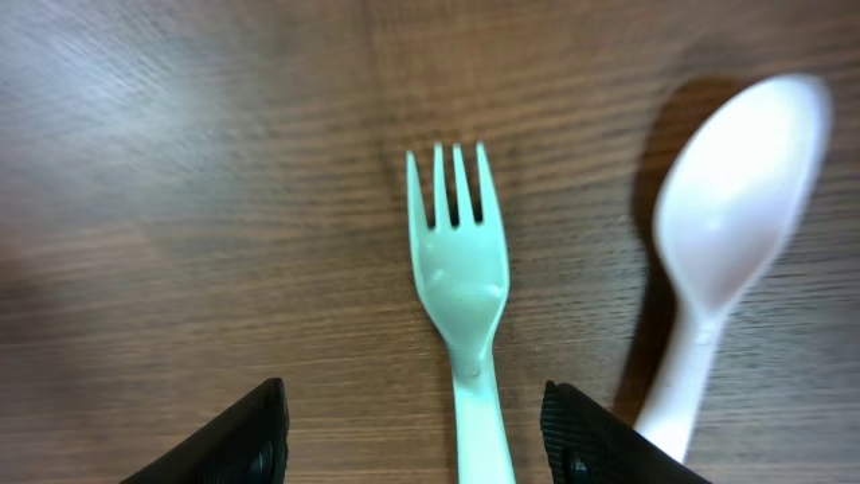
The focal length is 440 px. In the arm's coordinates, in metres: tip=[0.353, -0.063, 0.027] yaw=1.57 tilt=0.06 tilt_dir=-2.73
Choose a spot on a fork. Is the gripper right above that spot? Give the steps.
Fork: pixel (458, 253)
Where the gripper would land: (428, 321)
Gap right in the picture ≈ 0.008 m
Gap up in the picture ≈ 0.021 m
Picture right, in the arm's axes = (cos(yaw), sin(yaw)) = (cos(1.57), sin(1.57)) = (0.001, 1.000)
Picture up, in the arm's axes = (-sin(yaw), cos(yaw)) = (-1.000, 0.001)
Move = gap right · picture right + gap up · picture up = 0.008 · (0.001, 1.000) + 0.021 · (-1.000, 0.001) = (-0.021, 0.008) m
Goal = tip + move = (0.353, -0.063) + (-0.021, 0.008) = (0.332, -0.055) m
Distance to move = √((-0.021)² + 0.008²) = 0.022 m
Lined up (within 0.02 m)? 0.022 ≥ 0.02, so no
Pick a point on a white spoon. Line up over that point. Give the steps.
White spoon: pixel (742, 176)
Where the gripper would land: (428, 321)
Gap right in the picture ≈ 0.072 m
Gap up in the picture ≈ 0.045 m
Picture right, in the arm's axes = (cos(yaw), sin(yaw)) = (cos(1.57), sin(1.57)) = (0.001, 1.000)
Picture up, in the arm's axes = (-sin(yaw), cos(yaw)) = (-1.000, 0.001)
Move = gap right · picture right + gap up · picture up = 0.072 · (0.001, 1.000) + 0.045 · (-1.000, 0.001) = (-0.045, 0.072) m
Goal = tip + move = (0.353, -0.063) + (-0.045, 0.072) = (0.308, 0.009) m
Distance to move = √((-0.045)² + 0.072²) = 0.085 m
Lined up before the move (within 0.02 m)? 0.085 ≥ 0.02, so no
